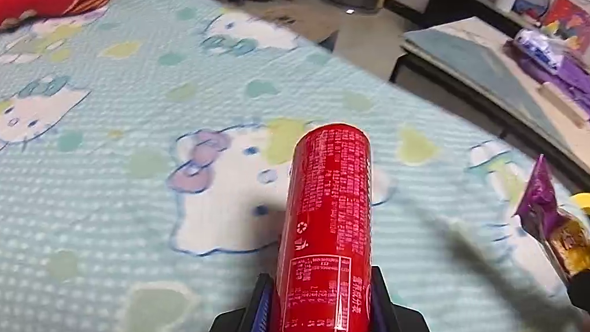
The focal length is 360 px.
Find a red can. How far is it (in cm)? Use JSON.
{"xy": [319, 318], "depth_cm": 9.1}
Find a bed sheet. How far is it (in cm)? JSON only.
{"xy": [49, 216], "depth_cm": 13.7}
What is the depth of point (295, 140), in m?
0.210
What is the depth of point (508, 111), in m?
0.681
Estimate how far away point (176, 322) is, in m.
0.125
